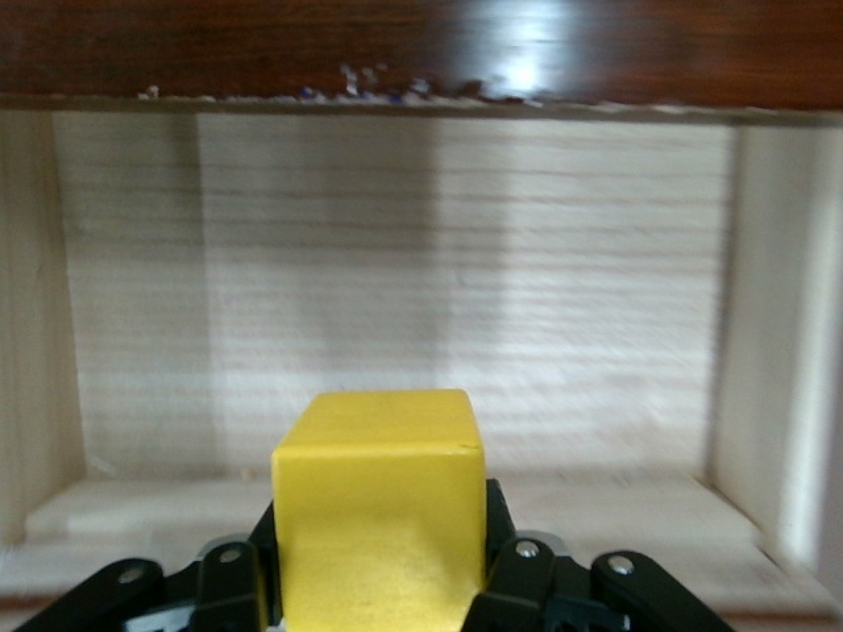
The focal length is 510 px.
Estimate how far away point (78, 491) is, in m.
0.230
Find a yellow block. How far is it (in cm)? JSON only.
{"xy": [378, 473], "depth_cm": 12.0}
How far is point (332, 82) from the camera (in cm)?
13.7
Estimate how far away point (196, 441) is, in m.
0.242
